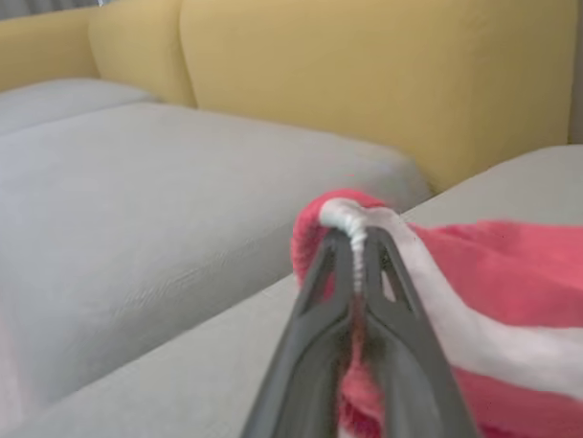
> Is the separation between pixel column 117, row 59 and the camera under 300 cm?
yep
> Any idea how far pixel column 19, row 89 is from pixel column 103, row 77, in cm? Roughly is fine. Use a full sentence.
As the crow flies, pixel column 19, row 89 to pixel column 103, row 77 is 38 cm.
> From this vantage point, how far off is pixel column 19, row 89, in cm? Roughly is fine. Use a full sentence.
Along the camera's viewing axis, pixel column 19, row 89 is 223 cm out.
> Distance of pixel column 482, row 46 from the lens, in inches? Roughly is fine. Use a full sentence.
Looking through the camera, pixel column 482, row 46 is about 25 in away.
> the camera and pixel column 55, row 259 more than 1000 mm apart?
nope
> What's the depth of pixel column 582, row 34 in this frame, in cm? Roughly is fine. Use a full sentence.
Pixel column 582, row 34 has a depth from the camera of 78 cm.
